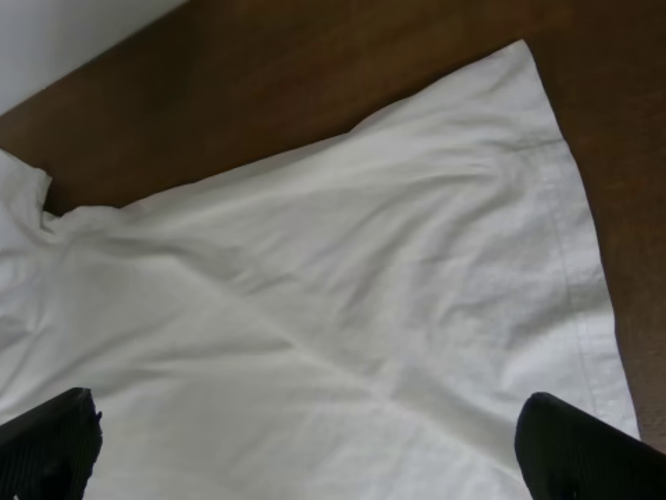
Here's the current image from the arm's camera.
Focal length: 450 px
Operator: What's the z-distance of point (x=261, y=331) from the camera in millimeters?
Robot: 348 mm
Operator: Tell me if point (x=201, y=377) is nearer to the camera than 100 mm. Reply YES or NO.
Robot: NO
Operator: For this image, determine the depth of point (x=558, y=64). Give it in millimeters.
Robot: 283 mm
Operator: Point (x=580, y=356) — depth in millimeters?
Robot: 275 mm
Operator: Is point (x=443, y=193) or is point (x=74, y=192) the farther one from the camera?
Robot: point (x=74, y=192)
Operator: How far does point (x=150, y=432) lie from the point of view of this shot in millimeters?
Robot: 383 mm
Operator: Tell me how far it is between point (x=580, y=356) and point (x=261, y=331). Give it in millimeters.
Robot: 216 mm
